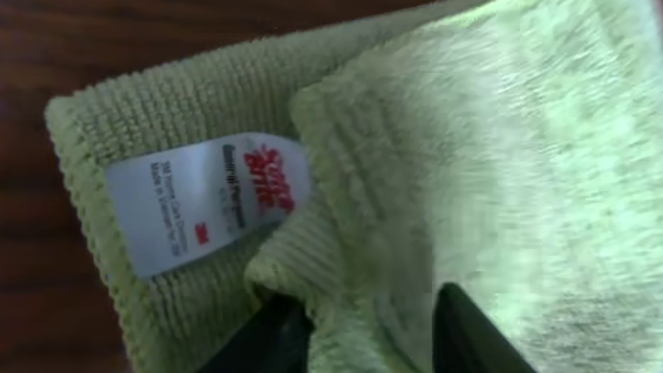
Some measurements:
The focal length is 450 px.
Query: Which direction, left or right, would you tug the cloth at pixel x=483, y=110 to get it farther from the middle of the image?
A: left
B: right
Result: B
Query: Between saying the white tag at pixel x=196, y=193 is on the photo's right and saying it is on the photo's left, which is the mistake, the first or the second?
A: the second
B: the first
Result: B
